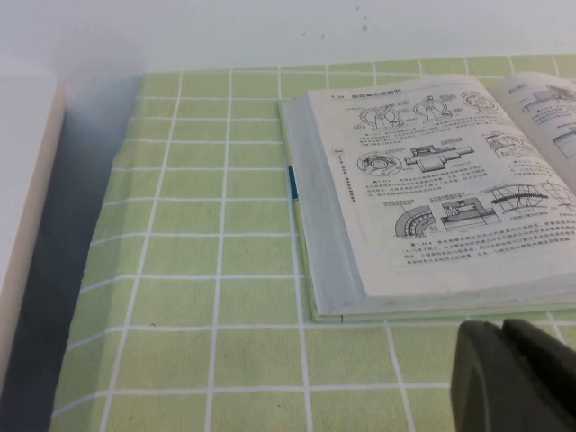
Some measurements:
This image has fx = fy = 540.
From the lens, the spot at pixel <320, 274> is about 0.344 m away.
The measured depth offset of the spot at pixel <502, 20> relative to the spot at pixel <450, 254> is 0.234 m.
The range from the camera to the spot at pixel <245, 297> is 0.333 m.
